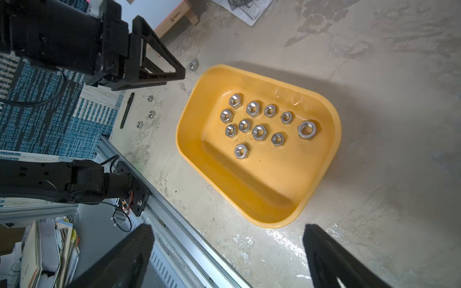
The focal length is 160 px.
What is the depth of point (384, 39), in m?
0.213
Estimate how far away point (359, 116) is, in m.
0.214
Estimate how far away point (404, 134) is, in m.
0.187
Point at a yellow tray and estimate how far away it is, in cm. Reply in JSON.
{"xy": [268, 184], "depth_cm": 26.3}
